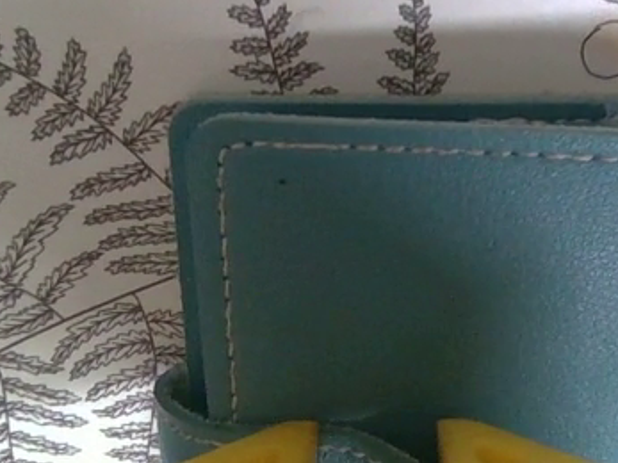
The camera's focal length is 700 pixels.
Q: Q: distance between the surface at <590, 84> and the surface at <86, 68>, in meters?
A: 0.07 meters or so.
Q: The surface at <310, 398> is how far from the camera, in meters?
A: 0.09 meters.
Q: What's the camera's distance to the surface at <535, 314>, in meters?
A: Maybe 0.08 meters.
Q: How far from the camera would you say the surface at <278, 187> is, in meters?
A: The surface at <278, 187> sits about 0.08 meters away.
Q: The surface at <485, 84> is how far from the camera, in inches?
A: I'd estimate 4 inches.
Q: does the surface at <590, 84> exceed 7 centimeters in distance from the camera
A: yep
